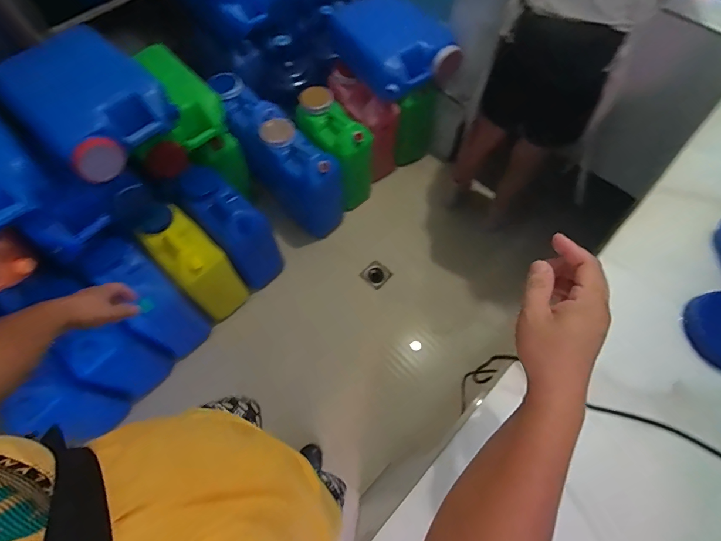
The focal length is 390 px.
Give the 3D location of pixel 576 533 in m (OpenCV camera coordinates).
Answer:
(0.283, 0.345, 0.509)

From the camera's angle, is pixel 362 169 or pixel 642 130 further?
pixel 362 169

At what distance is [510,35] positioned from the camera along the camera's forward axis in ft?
3.230

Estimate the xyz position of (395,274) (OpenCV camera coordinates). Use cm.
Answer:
(14.4, 1.5, 159.0)

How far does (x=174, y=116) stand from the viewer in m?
1.091

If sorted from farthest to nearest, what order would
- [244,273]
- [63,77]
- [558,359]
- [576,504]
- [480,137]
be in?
[244,273]
[480,137]
[63,77]
[576,504]
[558,359]

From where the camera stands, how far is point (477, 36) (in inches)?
52.74

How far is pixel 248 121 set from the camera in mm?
1445

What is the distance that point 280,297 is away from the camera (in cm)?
160.0

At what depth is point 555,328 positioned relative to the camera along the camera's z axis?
347 millimetres

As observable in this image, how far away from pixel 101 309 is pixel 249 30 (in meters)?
1.359

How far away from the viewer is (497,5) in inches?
47.93

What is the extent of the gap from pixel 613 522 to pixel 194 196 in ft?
4.212

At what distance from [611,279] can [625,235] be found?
92mm

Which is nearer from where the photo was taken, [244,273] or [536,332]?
[536,332]

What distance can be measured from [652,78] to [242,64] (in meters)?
1.458

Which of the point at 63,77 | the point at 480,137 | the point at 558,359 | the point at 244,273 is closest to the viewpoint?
the point at 558,359

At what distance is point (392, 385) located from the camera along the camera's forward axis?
1.504 meters

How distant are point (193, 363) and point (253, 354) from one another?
22.9 centimetres

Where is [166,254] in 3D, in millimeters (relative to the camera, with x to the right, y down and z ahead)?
(-635, -51, 1270)

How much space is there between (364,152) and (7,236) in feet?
3.523

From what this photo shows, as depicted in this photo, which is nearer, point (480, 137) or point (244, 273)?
point (480, 137)

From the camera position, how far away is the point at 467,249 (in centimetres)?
150.9
